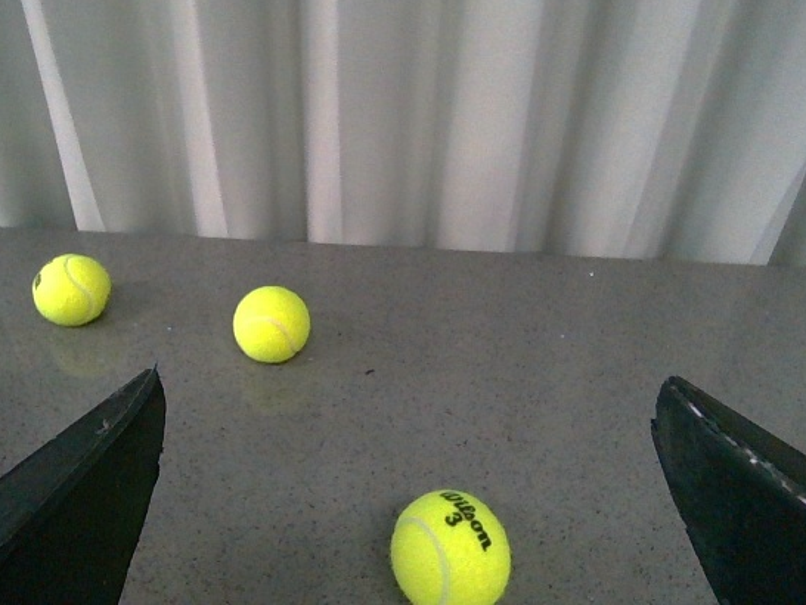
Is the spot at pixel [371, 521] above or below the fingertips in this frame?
below

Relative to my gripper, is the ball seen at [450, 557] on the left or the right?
right

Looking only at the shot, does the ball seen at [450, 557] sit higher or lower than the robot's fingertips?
lower

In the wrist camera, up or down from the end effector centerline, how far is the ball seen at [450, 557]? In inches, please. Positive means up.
-8.9

